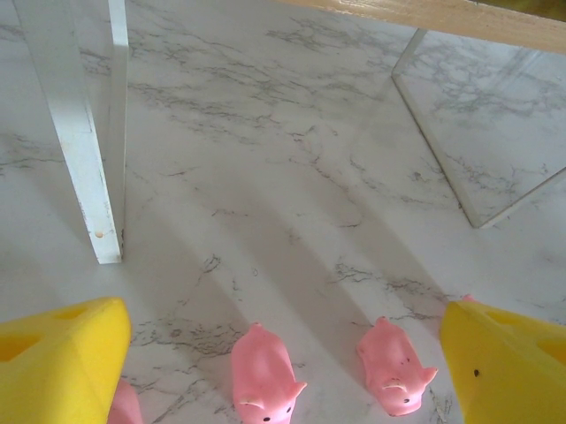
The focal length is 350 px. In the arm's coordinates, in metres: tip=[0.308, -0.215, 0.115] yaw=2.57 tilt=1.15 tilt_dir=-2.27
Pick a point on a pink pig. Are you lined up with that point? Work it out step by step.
Pink pig: pixel (398, 379)
Going straight down, the gripper lands at: (231, 374)
Offset right in the picture ~ 0.084 m
Offset up in the picture ~ 0.002 m
Picture right, in the arm's axes = (cos(yaw), sin(yaw)) = (cos(2.57), sin(2.57)) = (-0.841, 0.541)
Picture up, in the arm's axes = (-sin(yaw), cos(yaw)) = (-0.541, -0.841)
Move = offset right * picture right + offset up * picture up = 0.084 * (-0.841, 0.541) + 0.002 * (-0.541, -0.841) = (-0.072, 0.044) m
Target = tip + move = (0.308, -0.215) + (-0.072, 0.044) = (0.236, -0.171) m
Distance to move = sqrt((-0.072)**2 + 0.044**2) = 0.084 m
Lined up (within 0.02 m)? 0.084 >= 0.02, so no
